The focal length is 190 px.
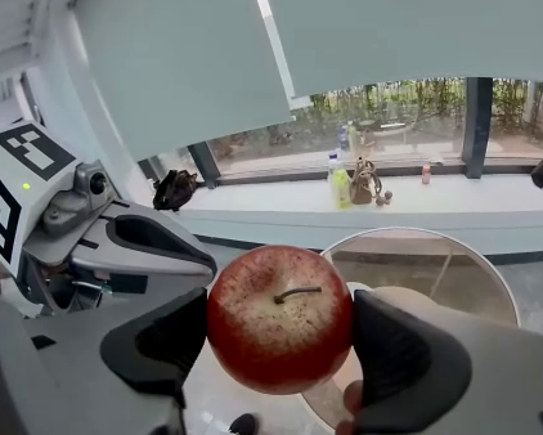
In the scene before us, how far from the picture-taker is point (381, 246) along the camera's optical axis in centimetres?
64.8

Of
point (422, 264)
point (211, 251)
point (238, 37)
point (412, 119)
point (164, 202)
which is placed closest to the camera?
point (422, 264)

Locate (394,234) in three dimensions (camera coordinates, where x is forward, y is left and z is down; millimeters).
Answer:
(625, -435, 70)

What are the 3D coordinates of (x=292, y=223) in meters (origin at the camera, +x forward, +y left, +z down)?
(1.105, -0.121, 0.034)

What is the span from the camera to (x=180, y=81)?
977 millimetres

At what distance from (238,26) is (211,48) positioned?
198mm

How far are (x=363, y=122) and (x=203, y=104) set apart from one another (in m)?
0.955

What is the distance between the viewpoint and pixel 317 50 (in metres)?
0.647

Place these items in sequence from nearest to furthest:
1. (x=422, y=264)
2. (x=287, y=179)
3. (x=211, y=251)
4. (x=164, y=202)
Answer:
(x=422, y=264)
(x=287, y=179)
(x=164, y=202)
(x=211, y=251)

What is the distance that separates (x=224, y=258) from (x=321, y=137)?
1147mm

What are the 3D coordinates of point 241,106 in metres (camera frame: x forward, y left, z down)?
(0.953, 0.170, -0.606)

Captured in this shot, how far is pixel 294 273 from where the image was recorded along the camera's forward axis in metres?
0.090

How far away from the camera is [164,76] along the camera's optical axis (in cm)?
99.2

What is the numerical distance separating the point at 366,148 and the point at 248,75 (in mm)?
787

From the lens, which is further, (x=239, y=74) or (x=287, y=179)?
(x=287, y=179)

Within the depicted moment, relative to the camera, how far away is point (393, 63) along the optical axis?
0.567 m

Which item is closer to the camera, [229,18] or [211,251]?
[229,18]

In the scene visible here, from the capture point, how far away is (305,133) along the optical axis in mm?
1128

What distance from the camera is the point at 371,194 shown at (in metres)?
0.873

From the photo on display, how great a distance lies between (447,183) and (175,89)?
1701 millimetres

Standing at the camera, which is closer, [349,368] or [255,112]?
[349,368]

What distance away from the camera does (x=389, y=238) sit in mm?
631

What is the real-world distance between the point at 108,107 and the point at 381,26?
7.442ft
